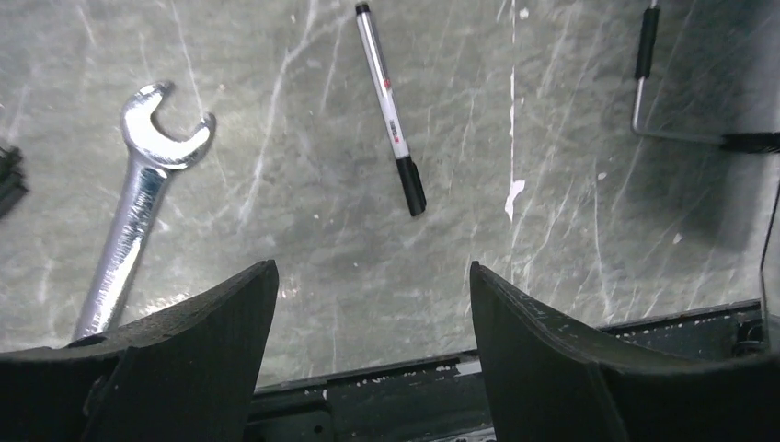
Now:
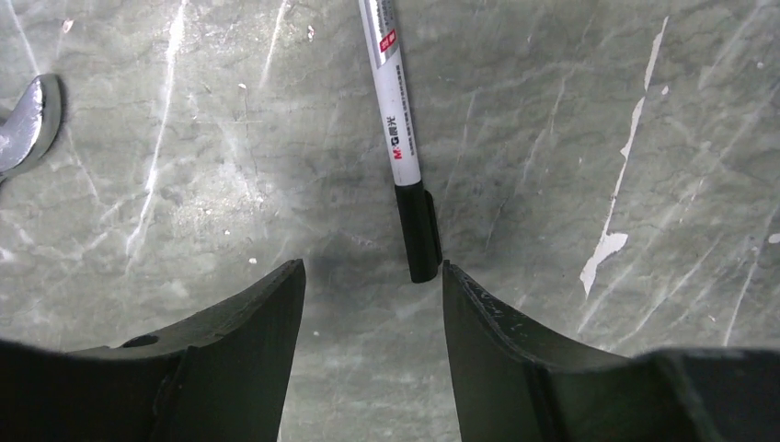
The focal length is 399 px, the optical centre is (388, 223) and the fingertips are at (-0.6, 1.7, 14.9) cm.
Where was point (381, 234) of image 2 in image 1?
[390, 191]
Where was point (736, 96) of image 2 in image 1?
[556, 101]
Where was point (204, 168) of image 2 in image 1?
[289, 160]
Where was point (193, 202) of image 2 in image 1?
[282, 181]
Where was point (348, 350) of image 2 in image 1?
[376, 275]
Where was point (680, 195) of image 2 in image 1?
[545, 155]
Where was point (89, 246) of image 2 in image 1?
[217, 215]
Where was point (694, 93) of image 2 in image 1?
[537, 100]
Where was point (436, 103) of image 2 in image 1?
[411, 115]
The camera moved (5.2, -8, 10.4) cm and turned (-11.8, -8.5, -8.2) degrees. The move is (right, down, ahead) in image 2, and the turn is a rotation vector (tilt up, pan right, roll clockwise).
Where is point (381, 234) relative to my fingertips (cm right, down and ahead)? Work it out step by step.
In image 1: (390, 191)
Lens distortion: small
Corrected for the turn = (390, 191) rotated by (11.8, 8.5, 8.2) degrees = (462, 110)
Parallax in y = 110 - 234 = -124 px
Pixels from centre = 110 - 223 = -113 px
Depth = (focal length · move down - pixels from centre · move ahead) / parallax = (399 · (-8) - (-113) · 10.4) / (-124) = (-3192 - (-1175.2)) / (-124) = -2016.8 / (-124) = 16.3 cm
Right of the camera = (x - centre x) · depth / focal length = (381 - 388) · 16.3 / 399 = -0.3 cm
Down from the camera = (y - centre y) · depth / focal length = (234 - 223) · 16.3 / 399 = 0.4 cm
From the fingertips = (right, down, depth) - fingertips = (-0.3, 0.4, 16.3) - (-0.6, 1.7, 14.9) = (0.3, -1.3, 1.4) cm
Would the fingertips close on that exact spot? no
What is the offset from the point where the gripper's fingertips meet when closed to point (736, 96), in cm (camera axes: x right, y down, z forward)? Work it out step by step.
In image 1: (556, 101)
Lens distortion: small
Corrected for the turn = (556, 101) rotated by (11.8, 8.5, 8.2) degrees = (676, 24)
Parallax in y = 24 - 96 = -72 px
Pixels from centre = 24 - 223 = -199 px
Depth = (focal length · move down - pixels from centre · move ahead) / parallax = (399 · (-8) - (-199) · 10.4) / (-72) = (-3192 - (-2069.6)) / (-72) = -1122.4 / (-72) = 15.6 cm
Right of the camera ≈ 13.8 cm
Down from the camera ≈ -5.1 cm
From the fingertips = (right, down, depth) - fingertips = (13.8, -5.1, 15.6) - (-0.6, 1.7, 14.9) = (14.4, -6.8, 0.7) cm
Would the fingertips close on that exact spot? no
